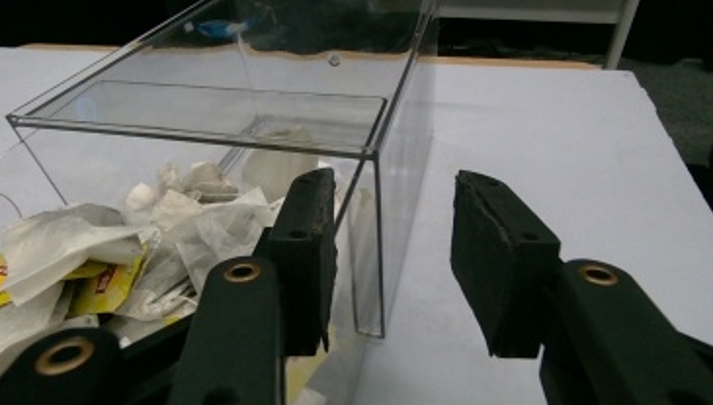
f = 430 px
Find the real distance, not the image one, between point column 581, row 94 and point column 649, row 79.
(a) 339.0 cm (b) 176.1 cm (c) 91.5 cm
b
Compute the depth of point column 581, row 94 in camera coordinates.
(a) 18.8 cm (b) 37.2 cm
b
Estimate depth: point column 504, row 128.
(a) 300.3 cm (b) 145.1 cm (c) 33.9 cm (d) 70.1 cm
c
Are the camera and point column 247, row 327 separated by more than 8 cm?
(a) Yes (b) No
b
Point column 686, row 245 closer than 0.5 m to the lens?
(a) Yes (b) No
a
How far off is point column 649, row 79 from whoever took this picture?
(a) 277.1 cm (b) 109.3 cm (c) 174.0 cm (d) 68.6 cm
c
